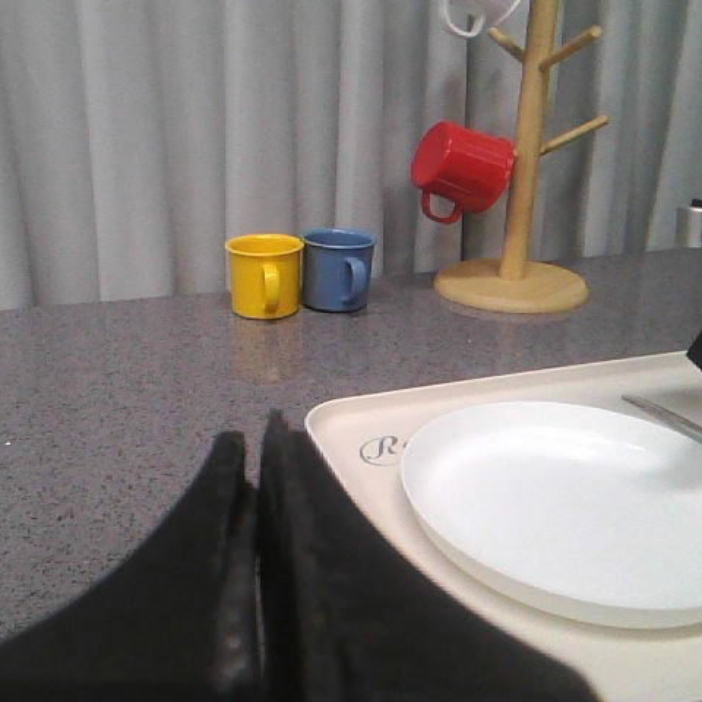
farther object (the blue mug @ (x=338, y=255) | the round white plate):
the blue mug
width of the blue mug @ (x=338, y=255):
67 mm
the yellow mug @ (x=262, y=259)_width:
67 mm
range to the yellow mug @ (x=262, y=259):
665 mm
